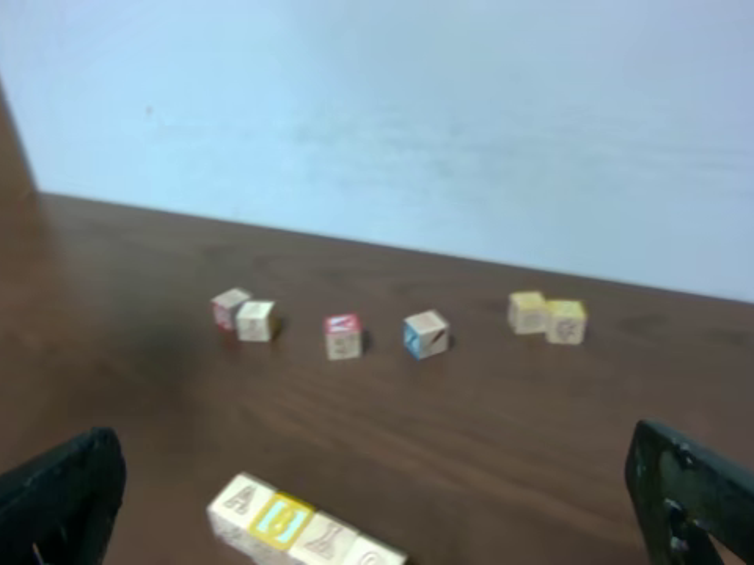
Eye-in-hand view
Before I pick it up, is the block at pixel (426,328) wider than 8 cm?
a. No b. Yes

a

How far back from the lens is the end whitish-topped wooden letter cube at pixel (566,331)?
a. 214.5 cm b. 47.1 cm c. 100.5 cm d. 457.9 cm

b

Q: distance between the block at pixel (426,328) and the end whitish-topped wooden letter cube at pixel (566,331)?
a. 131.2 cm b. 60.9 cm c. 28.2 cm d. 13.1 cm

d

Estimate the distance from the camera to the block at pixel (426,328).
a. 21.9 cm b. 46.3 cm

b

